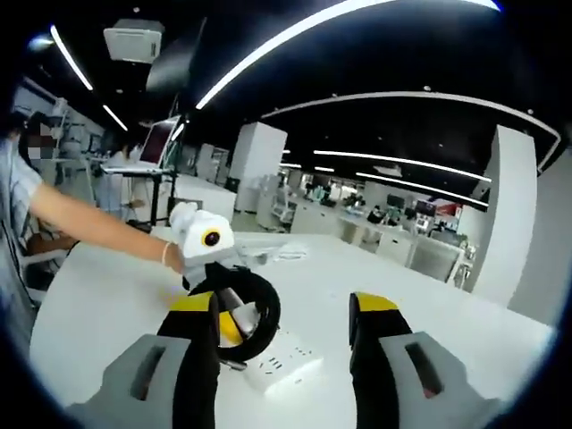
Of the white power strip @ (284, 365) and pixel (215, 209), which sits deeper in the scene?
pixel (215, 209)

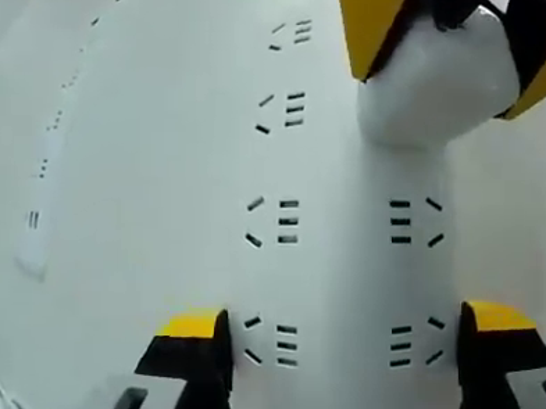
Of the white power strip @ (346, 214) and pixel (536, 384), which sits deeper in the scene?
white power strip @ (346, 214)

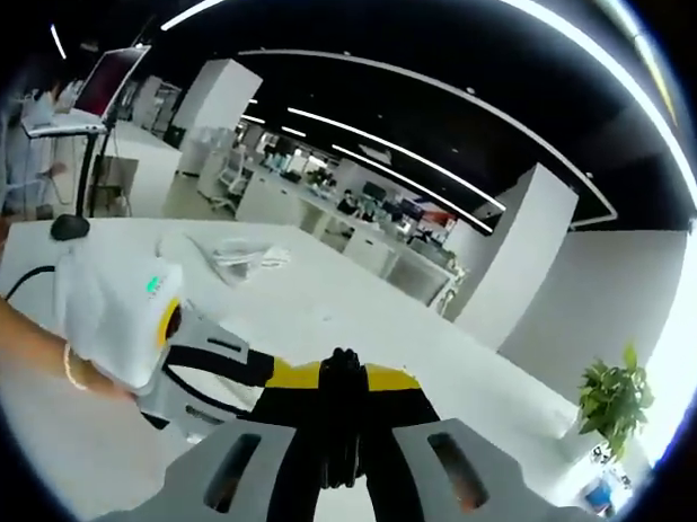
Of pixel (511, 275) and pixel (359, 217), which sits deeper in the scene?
pixel (359, 217)

